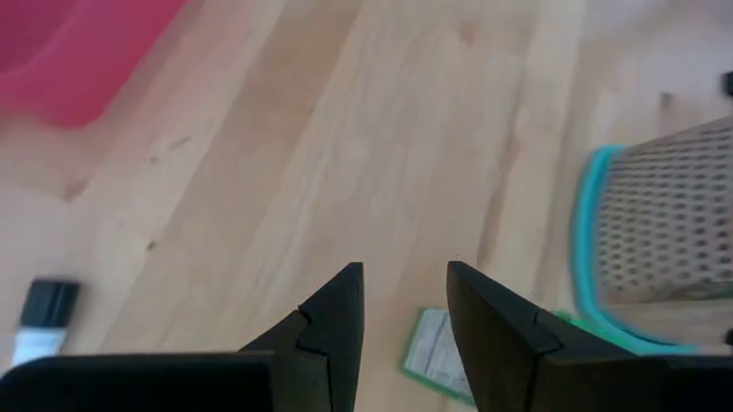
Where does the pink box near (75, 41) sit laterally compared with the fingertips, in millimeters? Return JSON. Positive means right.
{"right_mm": -139}

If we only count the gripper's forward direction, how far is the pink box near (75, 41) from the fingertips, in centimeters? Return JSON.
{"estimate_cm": 7.8}

